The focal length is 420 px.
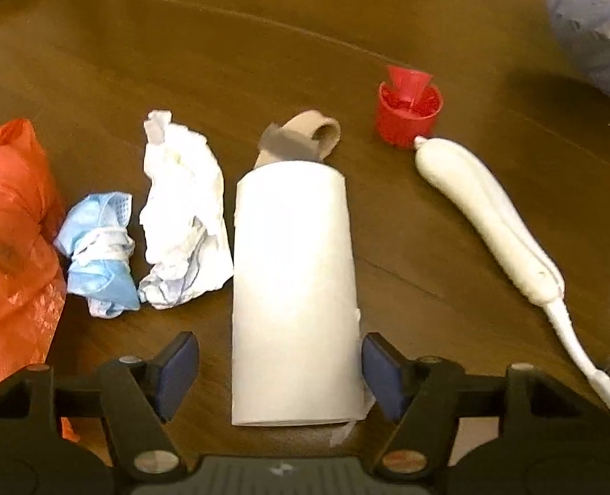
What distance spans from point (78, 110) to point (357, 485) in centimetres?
24.6

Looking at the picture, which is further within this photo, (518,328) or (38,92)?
(38,92)

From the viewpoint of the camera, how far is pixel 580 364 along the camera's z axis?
0.162 metres

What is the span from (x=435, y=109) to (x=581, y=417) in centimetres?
17.4

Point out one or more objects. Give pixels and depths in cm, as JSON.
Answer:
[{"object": "brown wood-plank floor", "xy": [189, 41], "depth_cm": 24.7}, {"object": "paper roll", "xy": [296, 285], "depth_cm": 14.7}]

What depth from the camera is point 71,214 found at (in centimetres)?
15.7

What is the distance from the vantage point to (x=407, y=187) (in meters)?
0.205

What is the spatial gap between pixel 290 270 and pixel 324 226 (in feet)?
0.073

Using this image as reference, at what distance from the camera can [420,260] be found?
188mm

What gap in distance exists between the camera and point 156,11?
0.878ft

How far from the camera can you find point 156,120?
0.533 feet

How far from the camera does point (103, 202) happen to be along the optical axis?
160mm

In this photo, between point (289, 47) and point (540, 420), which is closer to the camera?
point (540, 420)

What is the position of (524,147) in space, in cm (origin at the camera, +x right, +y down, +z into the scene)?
(12.4, -5.6, 21.5)

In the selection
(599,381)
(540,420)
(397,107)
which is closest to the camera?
(540,420)

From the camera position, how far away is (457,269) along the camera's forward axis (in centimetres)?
18.7

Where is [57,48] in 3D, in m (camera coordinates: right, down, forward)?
(-0.180, -0.147, 0.251)

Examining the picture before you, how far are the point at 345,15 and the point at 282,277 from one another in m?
0.206
